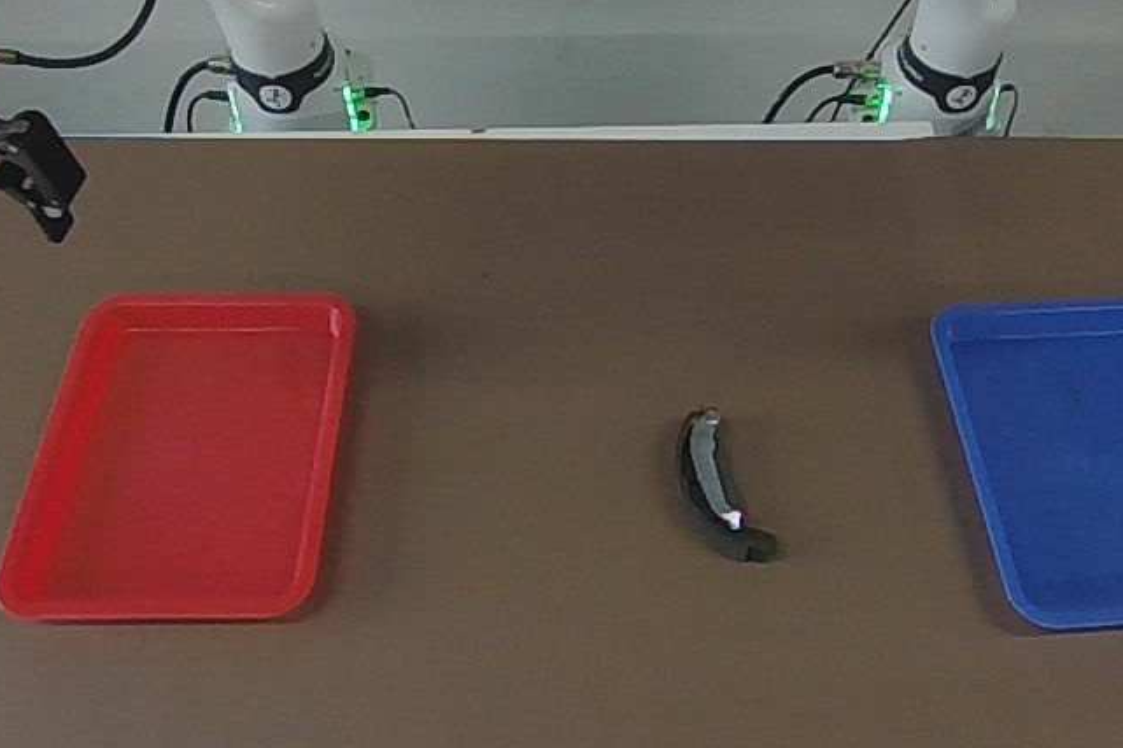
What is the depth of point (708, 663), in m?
0.896
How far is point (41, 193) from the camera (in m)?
0.649
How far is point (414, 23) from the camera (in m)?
1.857
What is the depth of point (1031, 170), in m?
1.225
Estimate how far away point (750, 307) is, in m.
1.109
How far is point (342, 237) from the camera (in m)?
1.154
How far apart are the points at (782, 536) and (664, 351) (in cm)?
22.7
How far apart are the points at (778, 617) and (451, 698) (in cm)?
28.2
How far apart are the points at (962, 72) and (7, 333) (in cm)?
108.7
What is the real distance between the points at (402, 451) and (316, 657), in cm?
20.2
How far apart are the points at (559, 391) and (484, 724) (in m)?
0.321
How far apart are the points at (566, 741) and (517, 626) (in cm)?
10.5
